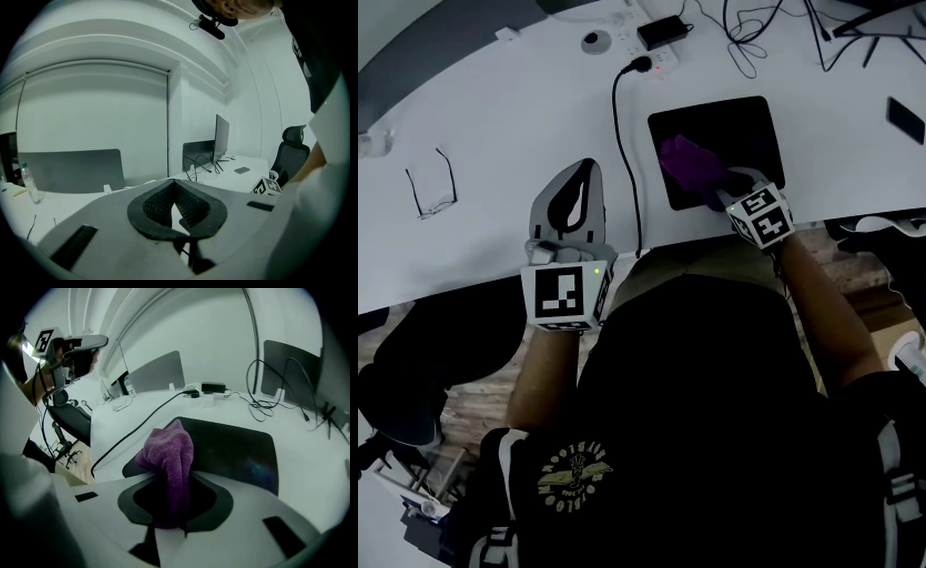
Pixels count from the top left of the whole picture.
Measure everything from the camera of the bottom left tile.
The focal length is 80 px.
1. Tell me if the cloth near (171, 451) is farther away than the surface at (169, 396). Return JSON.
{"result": false}
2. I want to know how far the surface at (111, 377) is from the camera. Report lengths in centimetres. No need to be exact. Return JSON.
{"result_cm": 175}
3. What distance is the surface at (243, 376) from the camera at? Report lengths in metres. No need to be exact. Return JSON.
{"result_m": 0.43}
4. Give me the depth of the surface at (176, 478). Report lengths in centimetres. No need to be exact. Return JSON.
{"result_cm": 9}
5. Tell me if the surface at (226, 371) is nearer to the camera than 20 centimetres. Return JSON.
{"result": false}
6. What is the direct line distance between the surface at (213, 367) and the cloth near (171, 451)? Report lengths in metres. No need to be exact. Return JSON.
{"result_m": 0.72}
